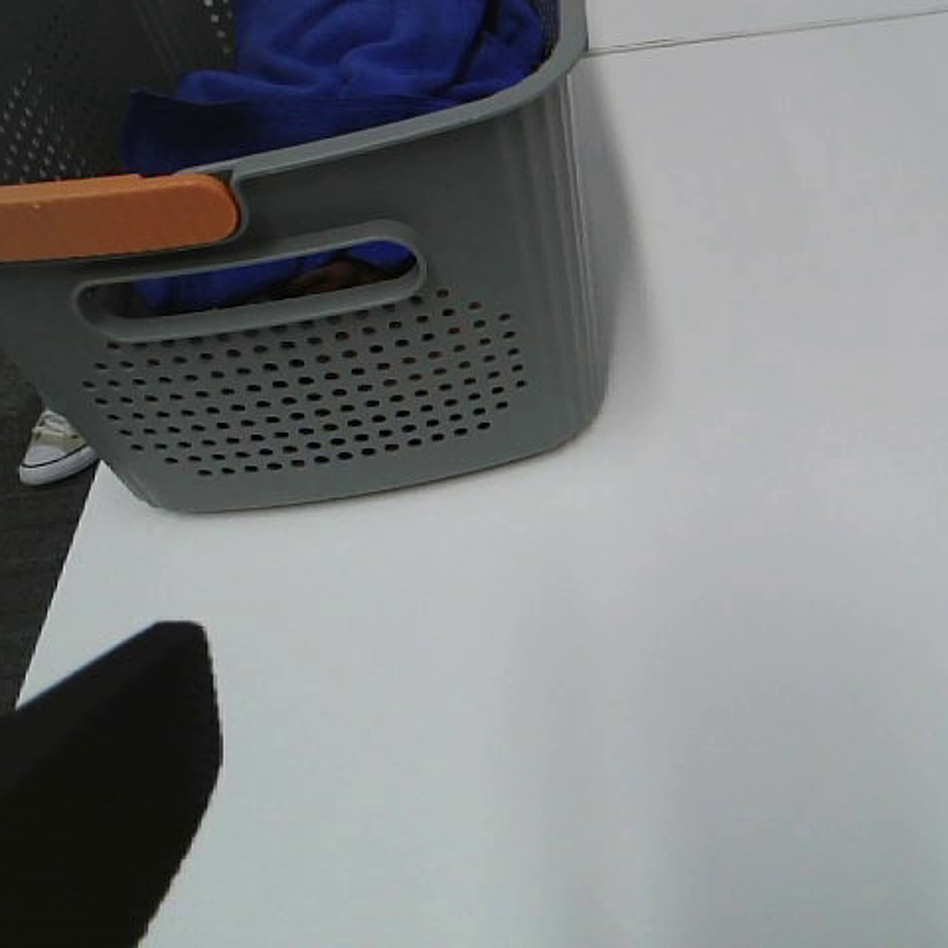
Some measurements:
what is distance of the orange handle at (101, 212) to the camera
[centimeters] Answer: about 30.5 cm
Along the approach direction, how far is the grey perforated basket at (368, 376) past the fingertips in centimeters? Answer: about 27.1 cm
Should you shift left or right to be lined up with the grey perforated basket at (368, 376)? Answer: left
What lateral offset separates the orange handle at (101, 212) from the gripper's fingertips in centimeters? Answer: left by 15.1 cm
